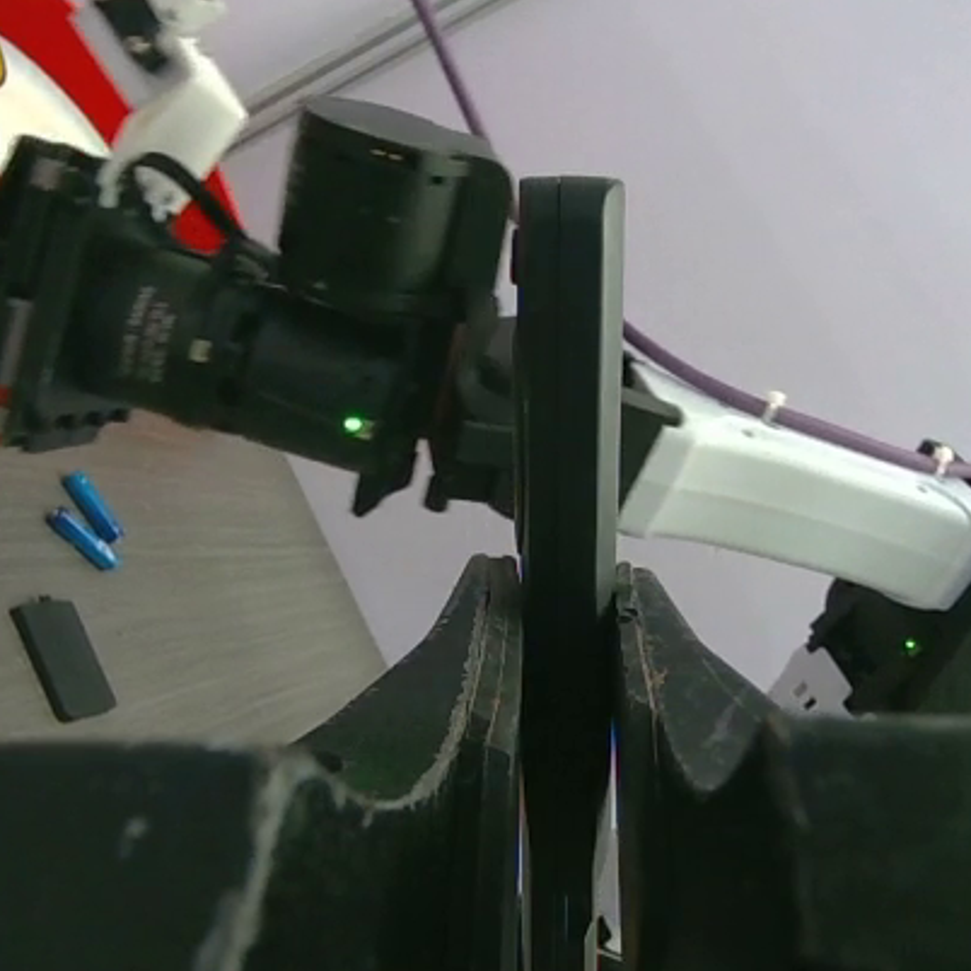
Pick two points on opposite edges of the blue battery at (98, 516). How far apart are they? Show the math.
Physical size ≈ 4.2 cm
Edge pixels: (71, 475), (115, 541)
Size in the image = √((115 − 71)² + (541 − 475)²) = 79 px
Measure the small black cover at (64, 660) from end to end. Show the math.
Physical size ≈ 5.7 cm
Edge pixels: (38, 600), (88, 715)
Size in the image = √((88 − 38)² + (715 − 600)²) = 125 px
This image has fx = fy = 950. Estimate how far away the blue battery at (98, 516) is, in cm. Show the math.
Distance = focal length × physical size ÷ size in the image = 950 × 4.2 ÷ 79 = 50.5 cm
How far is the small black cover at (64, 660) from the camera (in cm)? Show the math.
Distance = focal length × physical size ÷ size in the image = 950 × 5.7 ÷ 125 = 43.3 cm
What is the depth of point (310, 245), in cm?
29.0
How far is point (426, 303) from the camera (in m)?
0.307
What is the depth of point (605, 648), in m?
0.120
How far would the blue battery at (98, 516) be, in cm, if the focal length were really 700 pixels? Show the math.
Distance = focal length × physical size ÷ size in the image = 700 × 4.2 ÷ 79 = 37.2 cm
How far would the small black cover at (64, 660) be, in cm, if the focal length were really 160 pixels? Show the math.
Distance = focal length × physical size ÷ size in the image = 160 × 5.7 ÷ 125 = 7.3 cm
